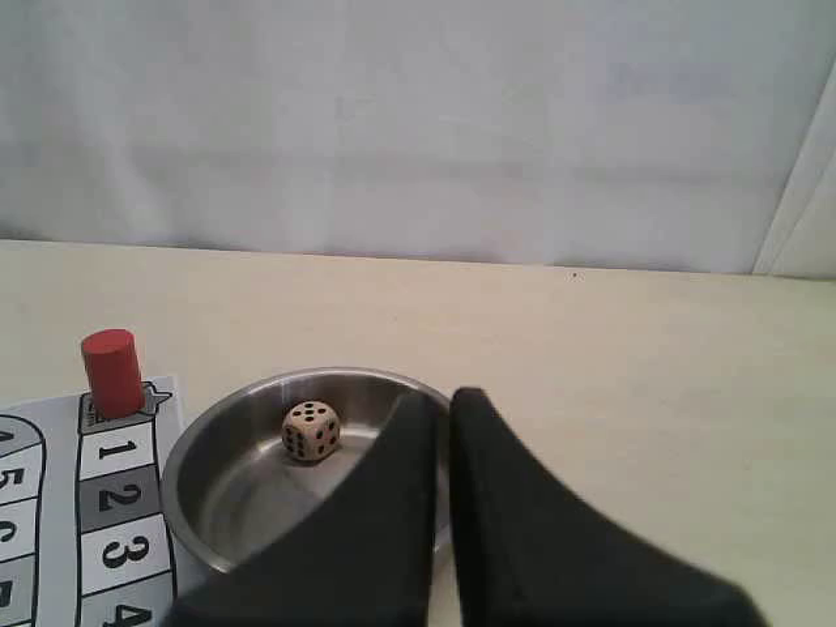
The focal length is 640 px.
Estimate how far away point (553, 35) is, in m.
0.625
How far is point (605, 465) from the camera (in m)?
0.437
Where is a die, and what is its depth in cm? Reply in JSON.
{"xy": [311, 430], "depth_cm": 41.6}
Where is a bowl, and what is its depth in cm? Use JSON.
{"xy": [220, 487], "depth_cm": 39.5}
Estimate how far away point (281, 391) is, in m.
0.436
